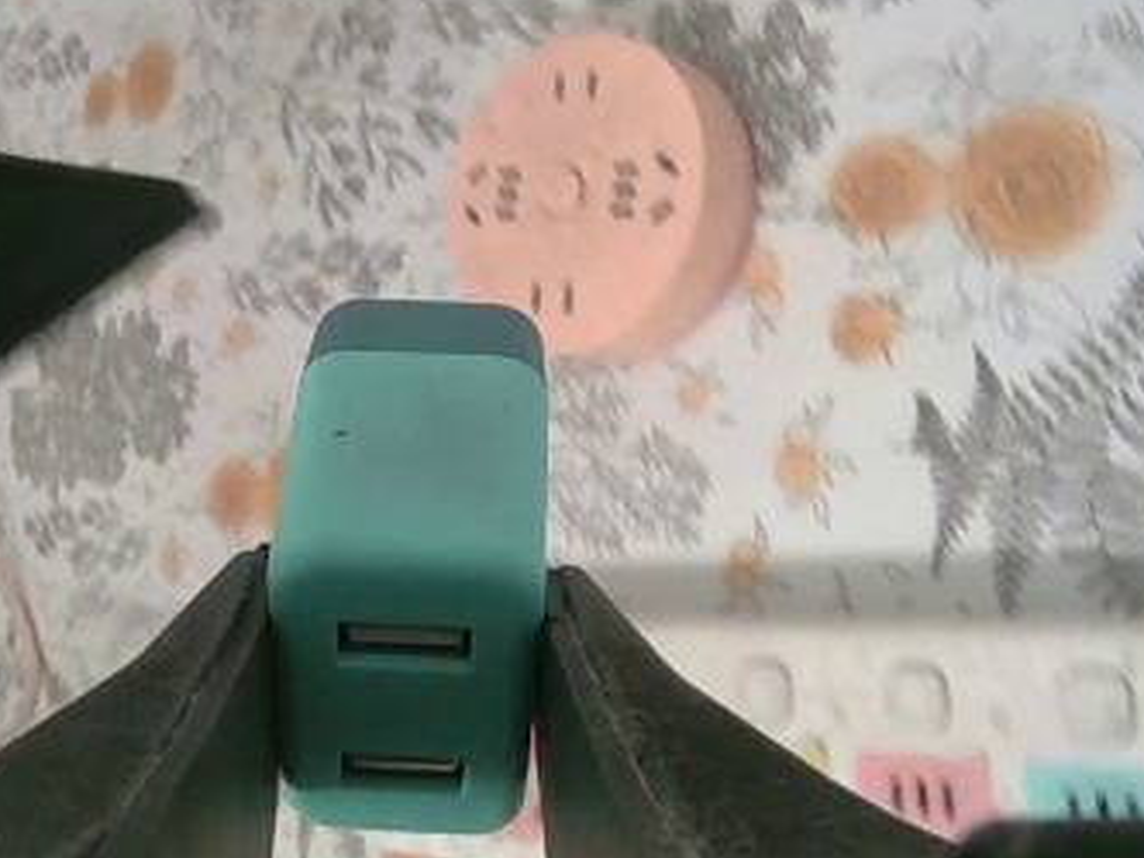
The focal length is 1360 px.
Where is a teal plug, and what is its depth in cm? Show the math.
Position in the image: (415, 460)
Edges: (406, 304), (406, 832)
Size in pixels = 832 - 304 = 528 px
Real size ~ 5.6 cm
Depth = focal length * real size / size in pixels = 1360 * 5.6 / 528 = 14.4 cm
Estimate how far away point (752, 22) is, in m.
0.411
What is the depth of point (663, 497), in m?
0.422
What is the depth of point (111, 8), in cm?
65.8
